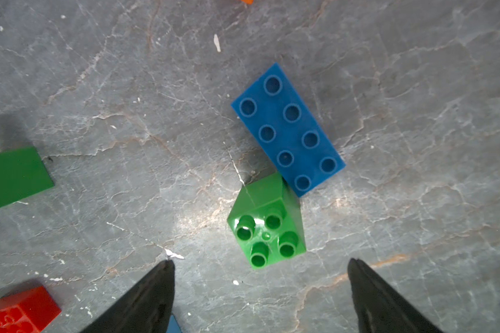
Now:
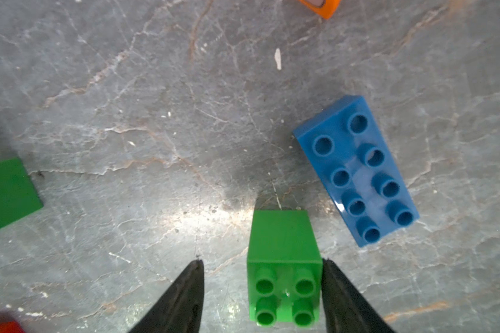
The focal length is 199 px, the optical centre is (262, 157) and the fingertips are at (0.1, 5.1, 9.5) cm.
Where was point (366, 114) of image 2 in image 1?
[278, 76]
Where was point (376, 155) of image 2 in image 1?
[293, 111]
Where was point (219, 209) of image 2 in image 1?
[187, 177]
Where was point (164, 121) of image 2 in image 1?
[135, 105]
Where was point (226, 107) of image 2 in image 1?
[182, 89]
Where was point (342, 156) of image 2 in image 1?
[264, 114]
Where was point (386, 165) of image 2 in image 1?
[303, 118]
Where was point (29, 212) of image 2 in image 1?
[42, 190]
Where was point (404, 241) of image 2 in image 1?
[352, 196]
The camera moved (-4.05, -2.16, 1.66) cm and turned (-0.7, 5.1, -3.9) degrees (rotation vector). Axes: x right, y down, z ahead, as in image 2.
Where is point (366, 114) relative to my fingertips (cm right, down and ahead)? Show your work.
Same point in image 1: (278, 76)
Lens distortion: small
Corrected for the turn = (278, 76) rotated by (0.7, -5.1, 3.9) degrees = (266, 74)
Shift in x = 266 - 366 = -100 px
Pixels from centre = 266 - 262 = 4 px
Depth = (focal length * move right - pixels from centre * move ahead) / shift = (199 * (-4.05) - 4 * 1.66) / (-100) = (-805.95 - 6.64) / (-100) = -812.59 / (-100) = 8.1 cm
Right of the camera = (x - centre x) * depth / focal length = (366 - 262) * 8.1 / 199 = 4.2 cm
Down from the camera = (y - centre y) * depth / focal length = (114 - 157) * 8.1 / 199 = -1.8 cm
From the fingertips = (right, down, depth) - fingertips = (4.2, -1.8, 8.1) - (0.1, 5.1, 9.5) = (4.1, -6.9, -1.4) cm
Between the fingers? no
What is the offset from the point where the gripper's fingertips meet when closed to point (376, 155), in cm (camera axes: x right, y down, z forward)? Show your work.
Same point in image 1: (293, 111)
Lens distortion: small
Corrected for the turn = (293, 111) rotated by (0.7, -5.1, 3.9) degrees = (278, 111)
Shift in x = 278 - 376 = -98 px
Pixels from centre = 278 - 262 = 16 px
Depth = (focal length * move right - pixels from centre * move ahead) / shift = (199 * (-4.05) - 16 * 1.66) / (-98) = (-805.95 - 26.56) / (-98) = -832.51 / (-98) = 8.5 cm
Right of the camera = (x - centre x) * depth / focal length = (376 - 262) * 8.5 / 199 = 4.9 cm
Down from the camera = (y - centre y) * depth / focal length = (155 - 157) * 8.5 / 199 = -0.1 cm
From the fingertips = (right, down, depth) - fingertips = (4.9, -0.1, 8.5) - (0.1, 5.1, 9.5) = (4.8, -5.2, -1.0) cm
Between the fingers? no
